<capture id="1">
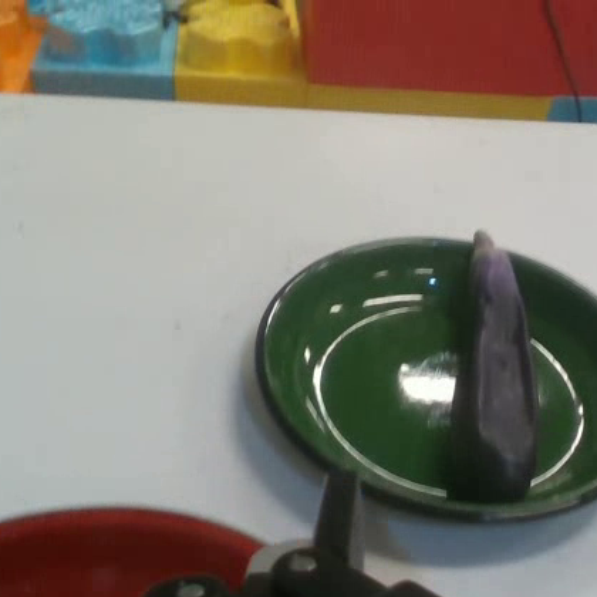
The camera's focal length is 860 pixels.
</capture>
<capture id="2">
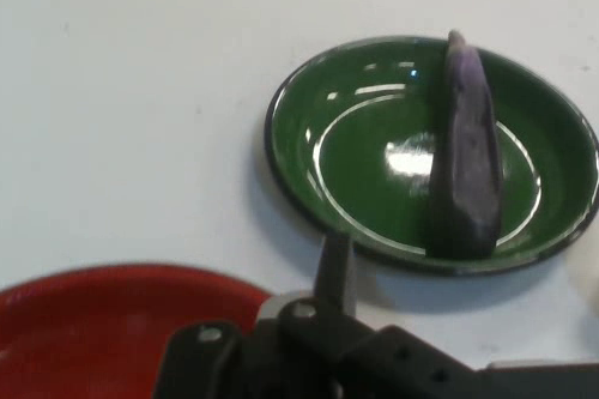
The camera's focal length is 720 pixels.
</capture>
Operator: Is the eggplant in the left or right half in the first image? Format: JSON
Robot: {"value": "right"}
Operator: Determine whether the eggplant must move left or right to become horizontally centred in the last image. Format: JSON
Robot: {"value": "left"}
